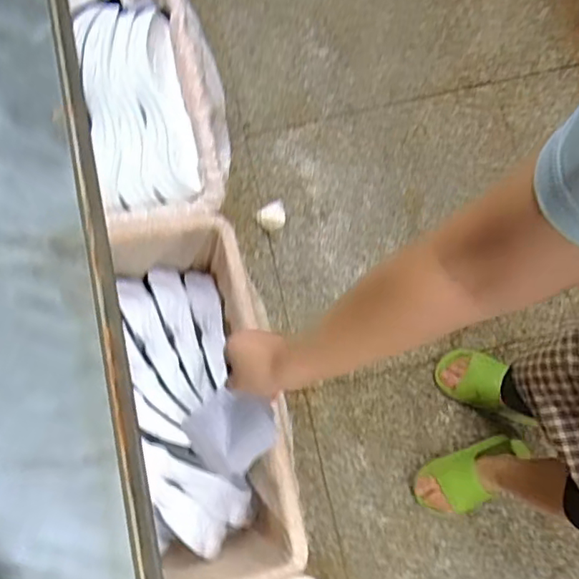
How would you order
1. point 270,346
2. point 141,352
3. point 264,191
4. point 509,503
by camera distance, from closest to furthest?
point 270,346
point 141,352
point 509,503
point 264,191

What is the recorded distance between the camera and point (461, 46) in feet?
4.435

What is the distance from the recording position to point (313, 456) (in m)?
1.151

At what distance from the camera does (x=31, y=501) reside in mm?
255

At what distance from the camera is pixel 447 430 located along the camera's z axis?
1160mm

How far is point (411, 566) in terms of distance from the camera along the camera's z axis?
1106mm

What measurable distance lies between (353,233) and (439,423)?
17.62 inches

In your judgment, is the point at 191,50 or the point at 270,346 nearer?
the point at 270,346

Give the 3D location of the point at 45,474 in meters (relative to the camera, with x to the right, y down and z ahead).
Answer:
(-0.113, 0.085, 0.258)

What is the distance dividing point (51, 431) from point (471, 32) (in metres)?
1.421

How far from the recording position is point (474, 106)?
1322 mm

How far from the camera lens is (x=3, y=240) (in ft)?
0.933

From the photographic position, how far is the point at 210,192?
0.748 metres

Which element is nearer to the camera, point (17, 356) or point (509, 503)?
point (17, 356)

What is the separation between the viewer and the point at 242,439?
62.3 cm

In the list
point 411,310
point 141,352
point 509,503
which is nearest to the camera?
point 411,310

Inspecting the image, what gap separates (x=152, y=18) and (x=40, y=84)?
22.23 inches

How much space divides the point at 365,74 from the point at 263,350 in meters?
1.013

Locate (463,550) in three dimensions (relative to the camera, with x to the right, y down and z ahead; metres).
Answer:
(0.343, 0.515, 1.112)

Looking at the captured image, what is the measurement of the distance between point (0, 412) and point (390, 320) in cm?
26.6

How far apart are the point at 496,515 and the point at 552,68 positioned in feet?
3.390

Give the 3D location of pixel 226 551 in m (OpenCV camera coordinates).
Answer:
(-0.086, 0.357, 0.766)

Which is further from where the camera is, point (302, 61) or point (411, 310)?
point (302, 61)
